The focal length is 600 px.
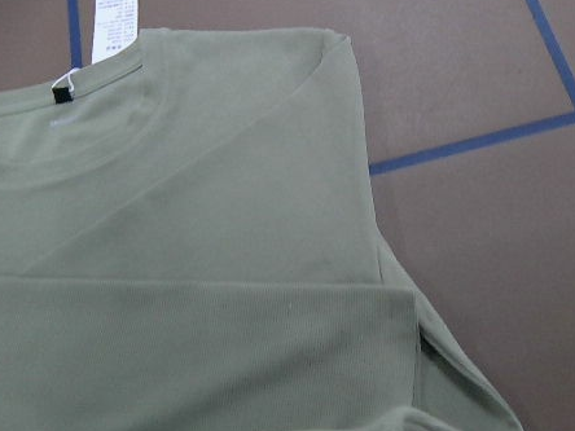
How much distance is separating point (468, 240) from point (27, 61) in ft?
1.364

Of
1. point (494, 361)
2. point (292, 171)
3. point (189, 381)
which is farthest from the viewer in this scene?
point (292, 171)

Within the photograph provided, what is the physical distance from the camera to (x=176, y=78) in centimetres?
51.9

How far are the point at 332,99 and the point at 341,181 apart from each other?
0.241 feet

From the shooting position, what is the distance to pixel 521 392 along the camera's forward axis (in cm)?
38.4

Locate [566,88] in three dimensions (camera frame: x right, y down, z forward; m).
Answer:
(0.220, -0.100, 0.455)

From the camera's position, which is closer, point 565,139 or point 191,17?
point 565,139

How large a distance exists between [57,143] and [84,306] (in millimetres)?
146

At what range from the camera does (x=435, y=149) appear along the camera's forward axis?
456mm

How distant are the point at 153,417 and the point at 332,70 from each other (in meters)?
0.294

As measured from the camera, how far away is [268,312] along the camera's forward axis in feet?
1.405

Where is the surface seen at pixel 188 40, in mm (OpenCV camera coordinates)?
(-87, -154, 532)

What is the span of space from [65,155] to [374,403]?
31.5cm

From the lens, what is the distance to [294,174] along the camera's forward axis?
463mm

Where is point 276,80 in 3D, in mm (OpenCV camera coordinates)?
(-9, -113, 500)

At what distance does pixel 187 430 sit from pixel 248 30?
0.329m

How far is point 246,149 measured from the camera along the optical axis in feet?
1.576

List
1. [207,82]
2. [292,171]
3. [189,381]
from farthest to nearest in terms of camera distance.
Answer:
[207,82] → [292,171] → [189,381]

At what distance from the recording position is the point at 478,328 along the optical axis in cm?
40.3

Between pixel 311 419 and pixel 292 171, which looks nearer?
pixel 311 419

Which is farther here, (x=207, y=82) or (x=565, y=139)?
(x=207, y=82)

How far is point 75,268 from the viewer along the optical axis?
46.6 centimetres

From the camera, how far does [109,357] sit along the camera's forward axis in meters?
0.439
